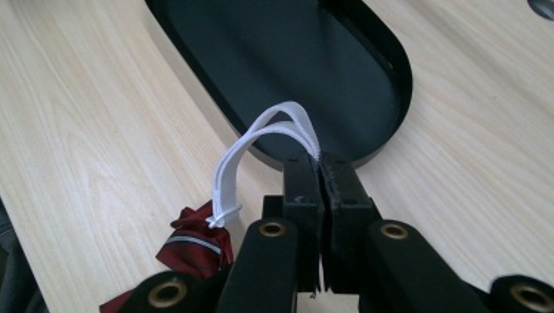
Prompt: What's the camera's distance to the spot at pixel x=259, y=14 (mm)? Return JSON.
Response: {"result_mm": 311}

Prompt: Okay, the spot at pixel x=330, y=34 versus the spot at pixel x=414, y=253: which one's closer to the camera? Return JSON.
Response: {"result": "spot at pixel x=414, y=253"}

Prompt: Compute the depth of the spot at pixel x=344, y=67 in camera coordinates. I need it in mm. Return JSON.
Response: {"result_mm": 289}

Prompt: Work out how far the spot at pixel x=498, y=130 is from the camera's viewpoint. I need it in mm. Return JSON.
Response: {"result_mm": 269}

